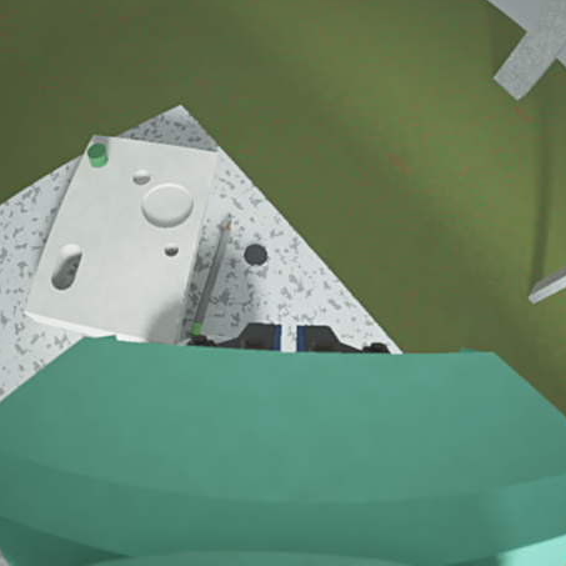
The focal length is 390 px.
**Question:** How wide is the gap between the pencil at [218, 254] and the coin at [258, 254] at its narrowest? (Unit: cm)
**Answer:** 1.9 cm

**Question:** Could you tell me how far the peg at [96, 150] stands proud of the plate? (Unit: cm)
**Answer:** 1.6 cm

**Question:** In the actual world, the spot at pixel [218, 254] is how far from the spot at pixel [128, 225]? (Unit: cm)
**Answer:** 9.4 cm

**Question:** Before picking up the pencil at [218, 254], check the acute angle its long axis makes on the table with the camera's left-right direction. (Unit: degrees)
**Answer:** 77°

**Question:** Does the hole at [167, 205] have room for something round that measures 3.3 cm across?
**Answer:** yes

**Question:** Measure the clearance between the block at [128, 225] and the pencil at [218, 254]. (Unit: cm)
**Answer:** 0.9 cm

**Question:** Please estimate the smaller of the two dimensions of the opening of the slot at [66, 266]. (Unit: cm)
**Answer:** 2.5 cm

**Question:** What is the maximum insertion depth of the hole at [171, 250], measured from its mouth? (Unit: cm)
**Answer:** 1.7 cm

